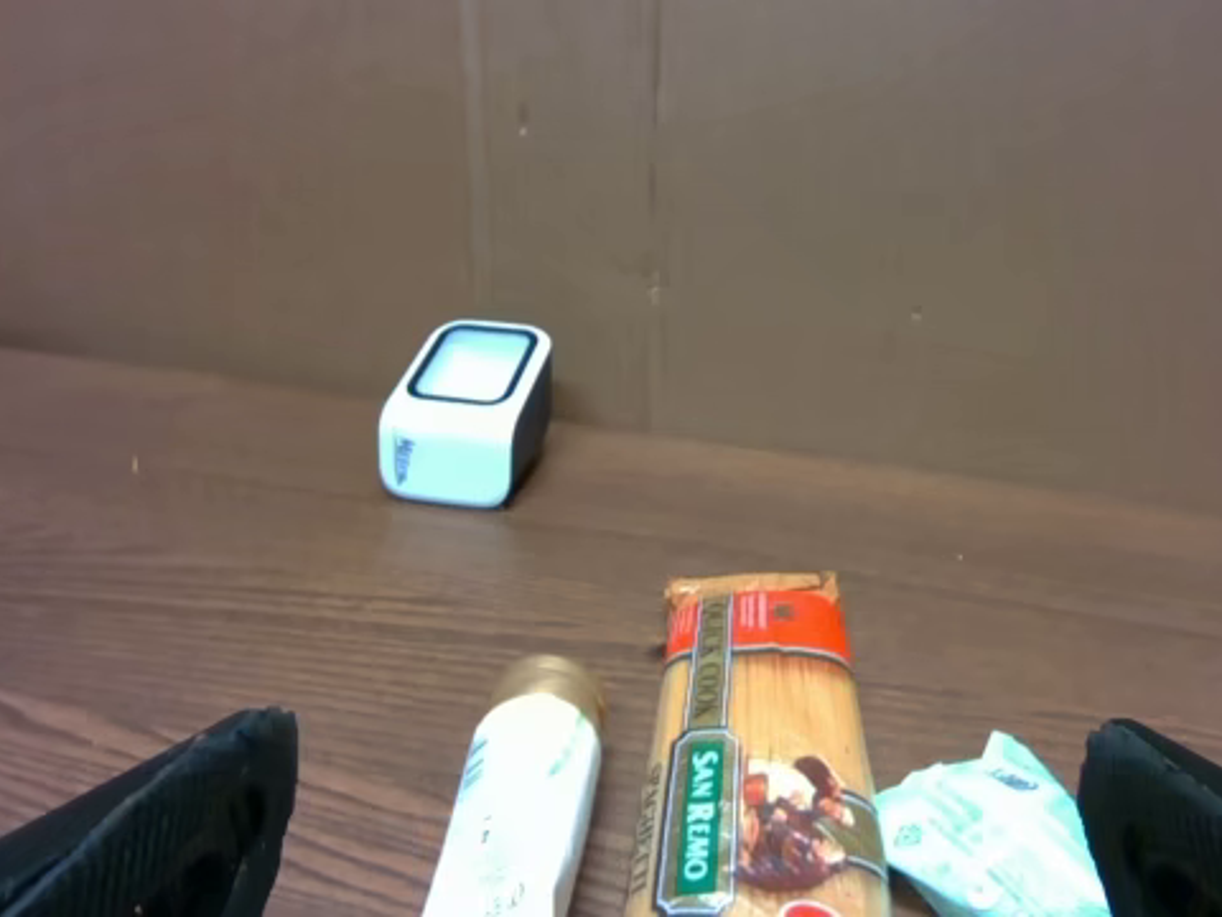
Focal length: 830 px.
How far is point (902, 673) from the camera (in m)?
0.401
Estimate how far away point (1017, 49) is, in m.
0.504
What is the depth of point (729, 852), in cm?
25.8
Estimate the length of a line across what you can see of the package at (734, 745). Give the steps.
Actual span ~ 8.0 cm
Opposite edges: (653, 745), (864, 745)
Span in pixels = 864 - 653 = 211 px
